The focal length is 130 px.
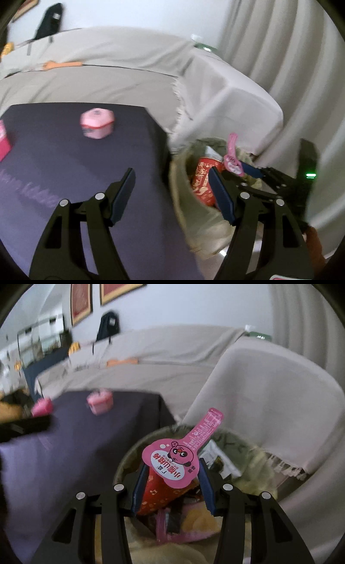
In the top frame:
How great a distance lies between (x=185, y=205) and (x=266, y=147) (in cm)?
42.3

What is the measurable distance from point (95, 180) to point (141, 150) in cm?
10.4

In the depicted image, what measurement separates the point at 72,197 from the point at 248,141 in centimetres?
50.9

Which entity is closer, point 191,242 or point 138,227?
point 138,227

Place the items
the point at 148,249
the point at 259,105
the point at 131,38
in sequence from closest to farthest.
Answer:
the point at 148,249
the point at 259,105
the point at 131,38

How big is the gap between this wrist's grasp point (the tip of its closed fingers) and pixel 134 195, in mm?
87

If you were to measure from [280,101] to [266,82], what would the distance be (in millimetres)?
120

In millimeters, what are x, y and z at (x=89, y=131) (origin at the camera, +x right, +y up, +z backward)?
(-156, 13, -219)

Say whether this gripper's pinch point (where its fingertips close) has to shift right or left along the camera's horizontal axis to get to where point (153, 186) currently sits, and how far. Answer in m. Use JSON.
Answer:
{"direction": "left", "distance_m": 0.027}

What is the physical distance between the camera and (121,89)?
0.48m

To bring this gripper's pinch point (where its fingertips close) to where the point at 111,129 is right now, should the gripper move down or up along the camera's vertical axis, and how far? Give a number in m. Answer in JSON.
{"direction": "up", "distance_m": 0.051}

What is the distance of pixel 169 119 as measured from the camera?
1.412 ft

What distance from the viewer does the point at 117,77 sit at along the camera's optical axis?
56.0cm

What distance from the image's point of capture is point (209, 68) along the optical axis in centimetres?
41.2

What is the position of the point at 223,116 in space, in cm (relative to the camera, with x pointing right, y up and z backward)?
(13.9, 5.8, -33.4)

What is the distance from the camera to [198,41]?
2.814 ft

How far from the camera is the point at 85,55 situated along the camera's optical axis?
0.62m

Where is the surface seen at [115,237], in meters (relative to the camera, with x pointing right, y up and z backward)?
(-0.070, -0.127, -0.121)

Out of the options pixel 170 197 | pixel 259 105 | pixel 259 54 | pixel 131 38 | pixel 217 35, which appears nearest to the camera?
pixel 170 197

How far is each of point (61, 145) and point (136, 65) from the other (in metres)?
0.72

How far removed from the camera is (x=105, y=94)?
1.404ft

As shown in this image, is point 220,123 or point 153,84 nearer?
point 220,123

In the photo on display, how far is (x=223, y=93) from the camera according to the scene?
29.8cm

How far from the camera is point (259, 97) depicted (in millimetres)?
306

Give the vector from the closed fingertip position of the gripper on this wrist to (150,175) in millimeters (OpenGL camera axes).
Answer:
(-34, -27, -80)

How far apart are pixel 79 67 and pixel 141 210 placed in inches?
33.81

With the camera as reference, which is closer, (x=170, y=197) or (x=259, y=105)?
(x=170, y=197)
